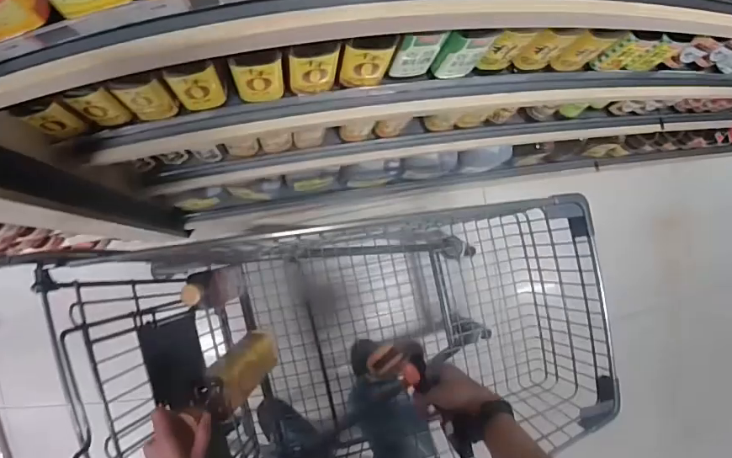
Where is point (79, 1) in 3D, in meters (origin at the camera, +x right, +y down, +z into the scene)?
(-0.202, -0.171, 0.310)

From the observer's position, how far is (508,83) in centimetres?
73.8

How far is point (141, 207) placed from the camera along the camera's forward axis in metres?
1.145

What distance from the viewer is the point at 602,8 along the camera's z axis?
1.555 feet

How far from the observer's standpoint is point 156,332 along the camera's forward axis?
2.265ft

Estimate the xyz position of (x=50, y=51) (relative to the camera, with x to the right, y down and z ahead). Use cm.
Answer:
(-24.9, -14.9, 34.5)

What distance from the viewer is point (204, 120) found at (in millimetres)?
663

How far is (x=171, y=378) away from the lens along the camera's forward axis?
68.4 cm

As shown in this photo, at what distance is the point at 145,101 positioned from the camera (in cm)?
55.7

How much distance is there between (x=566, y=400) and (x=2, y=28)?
949mm

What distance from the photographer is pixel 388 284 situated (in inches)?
67.21

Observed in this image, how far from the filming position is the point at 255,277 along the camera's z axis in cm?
98.2

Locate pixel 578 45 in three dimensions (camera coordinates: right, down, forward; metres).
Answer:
(0.283, -0.237, 0.609)
